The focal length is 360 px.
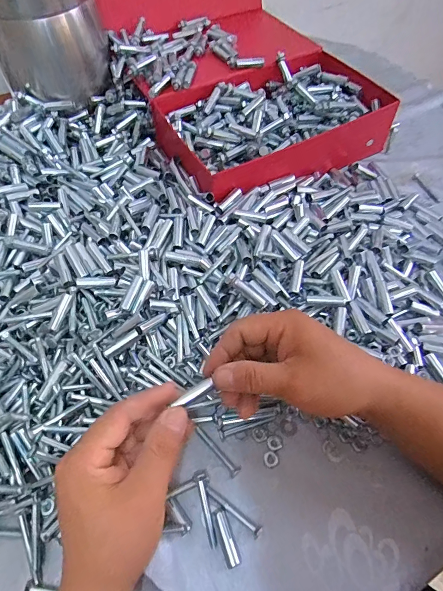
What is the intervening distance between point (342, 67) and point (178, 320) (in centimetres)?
47.8

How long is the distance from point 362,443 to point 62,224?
1.344 feet

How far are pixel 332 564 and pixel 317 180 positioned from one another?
1.422 ft

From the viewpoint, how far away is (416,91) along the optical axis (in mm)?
655

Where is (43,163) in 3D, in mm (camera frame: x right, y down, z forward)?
(-254, -189, 515)

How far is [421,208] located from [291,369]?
1.166 ft

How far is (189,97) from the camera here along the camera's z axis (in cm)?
51.5

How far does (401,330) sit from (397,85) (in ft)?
1.82

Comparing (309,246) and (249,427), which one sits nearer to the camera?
(249,427)

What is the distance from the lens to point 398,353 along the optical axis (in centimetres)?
36.9

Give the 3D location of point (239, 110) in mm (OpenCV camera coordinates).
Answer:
(26, -268, 523)

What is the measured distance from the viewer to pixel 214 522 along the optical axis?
0.30 m

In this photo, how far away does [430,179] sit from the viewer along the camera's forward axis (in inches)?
20.54

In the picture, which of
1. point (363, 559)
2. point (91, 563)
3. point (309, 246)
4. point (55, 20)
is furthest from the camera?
point (55, 20)

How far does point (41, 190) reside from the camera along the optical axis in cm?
47.5

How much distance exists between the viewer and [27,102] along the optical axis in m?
0.52

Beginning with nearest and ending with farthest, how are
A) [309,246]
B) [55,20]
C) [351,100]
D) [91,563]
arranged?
1. [91,563]
2. [309,246]
3. [55,20]
4. [351,100]

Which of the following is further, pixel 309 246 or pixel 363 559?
pixel 309 246

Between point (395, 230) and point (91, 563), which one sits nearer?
point (91, 563)

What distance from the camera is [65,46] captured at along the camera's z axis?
0.51m

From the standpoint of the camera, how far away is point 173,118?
509 mm

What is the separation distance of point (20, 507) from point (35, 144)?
0.45 m

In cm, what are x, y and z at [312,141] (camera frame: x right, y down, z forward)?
(13.3, -22.5, 52.9)
